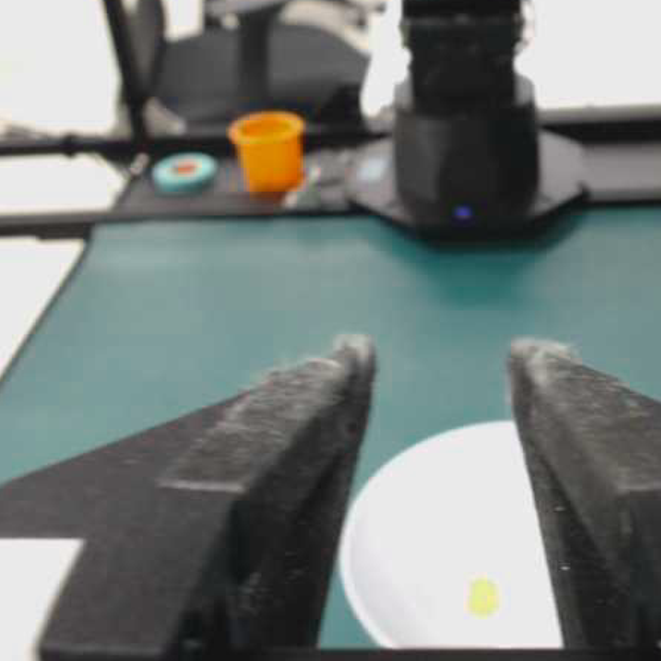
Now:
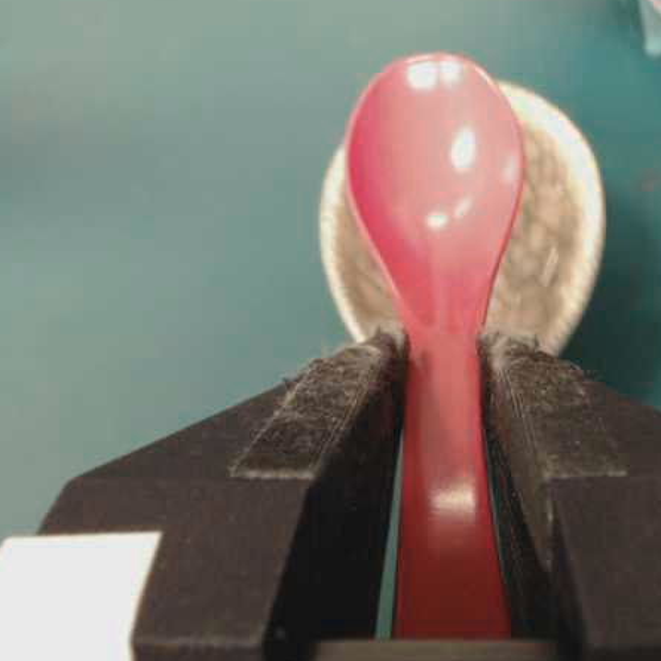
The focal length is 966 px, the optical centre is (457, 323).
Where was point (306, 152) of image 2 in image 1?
out of view
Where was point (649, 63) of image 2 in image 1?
out of view
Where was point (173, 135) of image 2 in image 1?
out of view
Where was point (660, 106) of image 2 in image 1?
out of view
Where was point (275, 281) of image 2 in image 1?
out of view
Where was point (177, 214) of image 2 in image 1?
out of view
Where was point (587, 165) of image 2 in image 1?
out of view
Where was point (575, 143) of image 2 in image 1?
out of view
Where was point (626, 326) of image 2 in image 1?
out of view
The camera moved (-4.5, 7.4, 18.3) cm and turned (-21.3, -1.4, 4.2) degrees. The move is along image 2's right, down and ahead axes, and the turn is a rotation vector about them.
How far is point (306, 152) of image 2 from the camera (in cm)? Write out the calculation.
In image 1: out of view, so can't triangulate
Estimated depth ≈ 26.6 cm
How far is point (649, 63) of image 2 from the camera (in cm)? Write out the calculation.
In image 1: out of view, so can't triangulate
Estimated depth ≈ 27.2 cm
